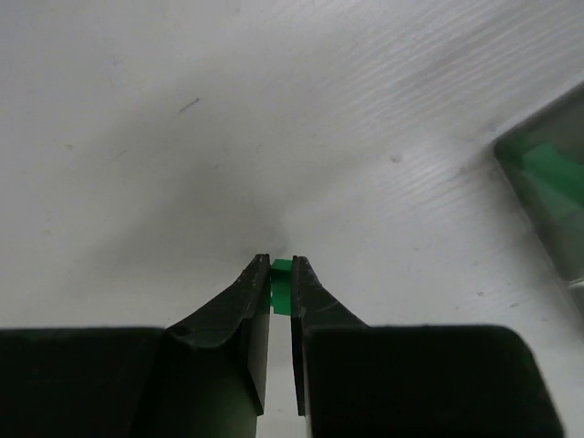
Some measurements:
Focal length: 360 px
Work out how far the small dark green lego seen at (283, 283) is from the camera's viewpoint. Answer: around 14.5 centimetres
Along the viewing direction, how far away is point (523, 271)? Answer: around 16.4 centimetres
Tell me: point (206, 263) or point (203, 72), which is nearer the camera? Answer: point (203, 72)
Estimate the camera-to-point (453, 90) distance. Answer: around 12.7 centimetres
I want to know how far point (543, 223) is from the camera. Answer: around 15.2 centimetres
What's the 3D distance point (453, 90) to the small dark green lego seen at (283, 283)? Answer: around 9.7 centimetres
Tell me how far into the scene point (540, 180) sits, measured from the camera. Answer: around 13.5 centimetres
